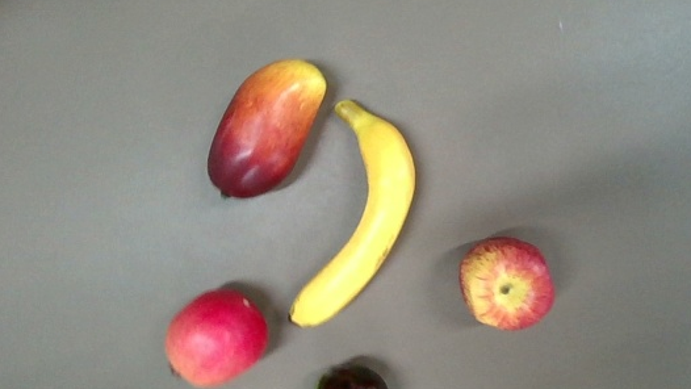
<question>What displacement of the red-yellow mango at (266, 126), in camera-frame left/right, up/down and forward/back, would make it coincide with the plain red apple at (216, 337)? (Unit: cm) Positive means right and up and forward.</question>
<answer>-4.5, -16.0, +2.1</answer>
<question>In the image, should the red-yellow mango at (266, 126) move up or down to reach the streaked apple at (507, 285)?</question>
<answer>down</answer>
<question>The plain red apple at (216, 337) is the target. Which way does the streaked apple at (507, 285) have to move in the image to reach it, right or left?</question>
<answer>left</answer>
